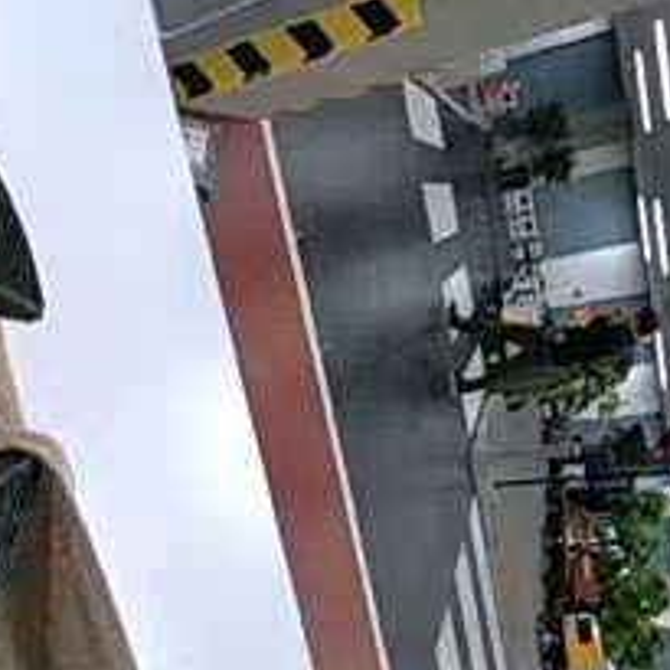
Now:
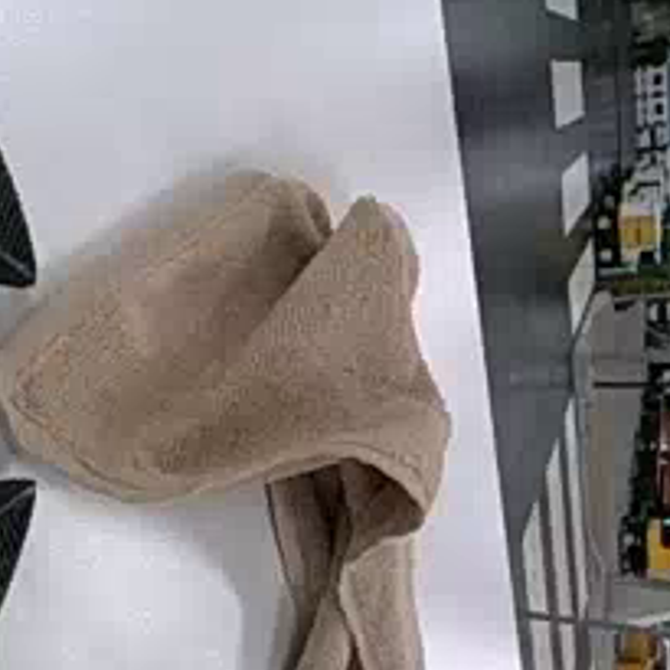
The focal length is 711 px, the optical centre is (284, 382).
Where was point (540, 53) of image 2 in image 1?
[411, 176]
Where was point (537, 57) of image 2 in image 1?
[408, 180]
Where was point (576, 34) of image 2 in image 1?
[444, 159]
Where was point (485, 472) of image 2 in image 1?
[276, 600]
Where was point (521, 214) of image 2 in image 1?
[407, 322]
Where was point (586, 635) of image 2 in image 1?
out of view
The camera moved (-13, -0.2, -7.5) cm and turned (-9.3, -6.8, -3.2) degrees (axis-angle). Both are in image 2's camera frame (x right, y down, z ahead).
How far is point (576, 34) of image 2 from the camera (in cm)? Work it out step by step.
In image 1: (444, 159)
Lens distortion: small
Without the rotation = (444, 159) rotated by (9.3, 6.8, 3.2) degrees = (567, 26)
Disparity in x = 567 − 576 = -9 px, too small to triangulate
Depth ≈ 713.2 cm
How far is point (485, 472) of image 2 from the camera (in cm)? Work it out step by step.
In image 1: (276, 600)
Lens distortion: small
Without the rotation = (276, 600) rotated by (9.3, 6.8, 3.2) degrees = (351, 481)
Disparity in x = 351 − 485 = -134 px
Pixels from centre = 351 − 284 = 67 px
Depth = (focal length × move right − pixels from centre × move ahead) ÷ disparity = (711 × (-13) − 67 × (-7.5)) ÷ (-134) = (-9243 − (-502.5)) ÷ (-134) = -8740.5 ÷ (-134) = 65.2 cm
